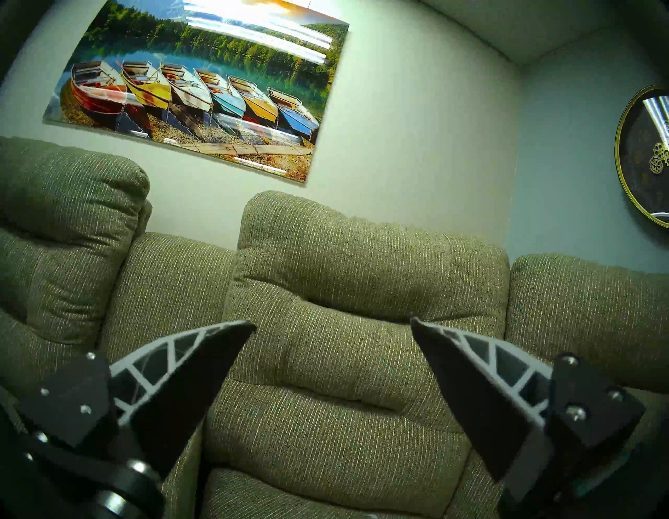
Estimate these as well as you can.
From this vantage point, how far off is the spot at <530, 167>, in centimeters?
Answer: 122.0 cm.
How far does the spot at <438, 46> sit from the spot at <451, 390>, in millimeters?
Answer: 1687 mm.
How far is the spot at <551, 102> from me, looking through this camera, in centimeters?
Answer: 110.1 cm.
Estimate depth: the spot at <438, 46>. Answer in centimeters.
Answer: 118.0 cm.
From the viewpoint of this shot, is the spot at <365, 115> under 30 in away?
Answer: No.
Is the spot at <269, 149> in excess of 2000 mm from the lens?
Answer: No.
